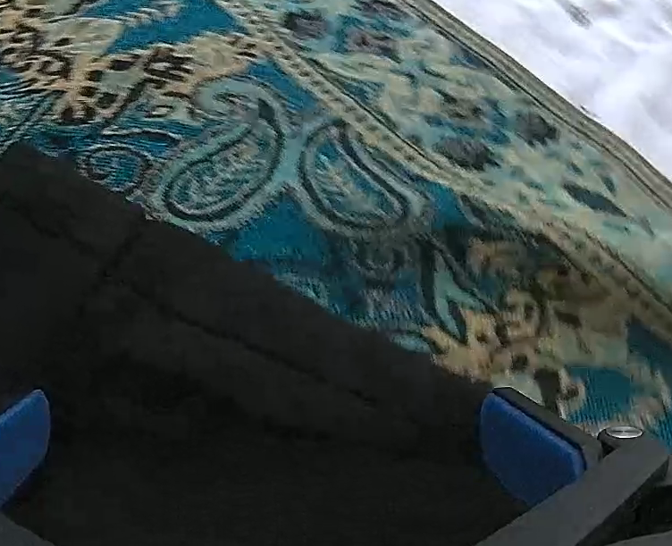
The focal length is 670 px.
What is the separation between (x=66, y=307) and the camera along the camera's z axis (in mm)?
154

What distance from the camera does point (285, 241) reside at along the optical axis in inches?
7.55

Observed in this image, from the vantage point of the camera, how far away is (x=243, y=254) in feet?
0.614

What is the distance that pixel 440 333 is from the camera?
0.184 m

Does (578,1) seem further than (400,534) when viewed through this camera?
Yes

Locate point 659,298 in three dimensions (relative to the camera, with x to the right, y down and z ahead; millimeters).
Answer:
(102, 9, 192)

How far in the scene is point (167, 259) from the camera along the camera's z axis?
0.548 ft

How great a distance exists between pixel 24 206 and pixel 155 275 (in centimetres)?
4.2

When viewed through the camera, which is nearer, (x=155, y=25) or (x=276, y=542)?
(x=276, y=542)

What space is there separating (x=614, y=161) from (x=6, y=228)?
20.9 cm

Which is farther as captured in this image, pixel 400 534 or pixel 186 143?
pixel 186 143

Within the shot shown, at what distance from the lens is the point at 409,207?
0.199 metres

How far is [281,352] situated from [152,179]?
73 mm

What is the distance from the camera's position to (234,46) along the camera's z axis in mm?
233

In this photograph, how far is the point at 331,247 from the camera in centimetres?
19.3

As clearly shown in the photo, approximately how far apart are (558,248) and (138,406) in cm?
12.8

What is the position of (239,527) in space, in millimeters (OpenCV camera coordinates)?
(-21, 58, 142)
